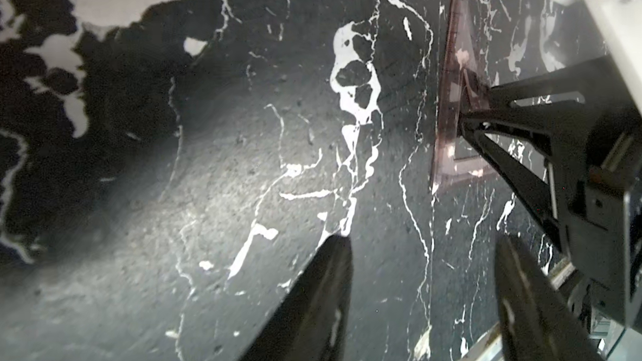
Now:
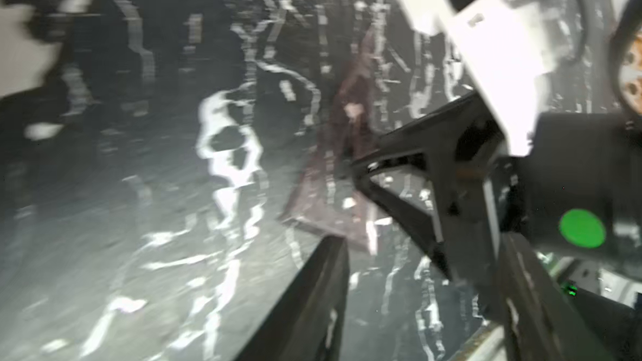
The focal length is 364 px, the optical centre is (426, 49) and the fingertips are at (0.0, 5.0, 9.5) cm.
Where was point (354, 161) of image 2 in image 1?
[464, 113]
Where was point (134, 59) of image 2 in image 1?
out of view
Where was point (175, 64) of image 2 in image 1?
out of view
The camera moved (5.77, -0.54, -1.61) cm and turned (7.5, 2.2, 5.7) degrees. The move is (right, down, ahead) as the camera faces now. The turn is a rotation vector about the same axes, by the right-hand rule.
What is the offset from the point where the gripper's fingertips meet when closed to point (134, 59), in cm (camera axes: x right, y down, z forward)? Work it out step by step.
Same point in image 1: out of view, so can't triangulate
Depth: about 14.8 cm
Right of the camera = (x - centre x) * depth / focal length = (134 - 426) * 14.8 / 364 = -11.9 cm
Down from the camera = (y - centre y) * depth / focal length = (59 - 49) * 14.8 / 364 = 0.4 cm
Offset = (right, down, depth) - fingertips = (-11.9, 0.4, 14.8) - (0.0, 5.0, 9.5) = (-11.9, -4.6, 5.3) cm
Would closing now pinch that exact spot? no
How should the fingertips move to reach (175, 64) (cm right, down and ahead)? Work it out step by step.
Same point in image 1: out of view, so can't triangulate
Depth: about 15.8 cm
Right of the camera = (x - centre x) * depth / focal length = (175 - 426) * 15.8 / 364 = -10.9 cm
Down from the camera = (y - centre y) * depth / focal length = (64 - 49) * 15.8 / 364 = 0.7 cm
Offset = (right, down, depth) - fingertips = (-10.9, 0.7, 15.8) - (0.0, 5.0, 9.5) = (-10.9, -4.3, 6.3) cm
Would closing now pinch that exact spot? no
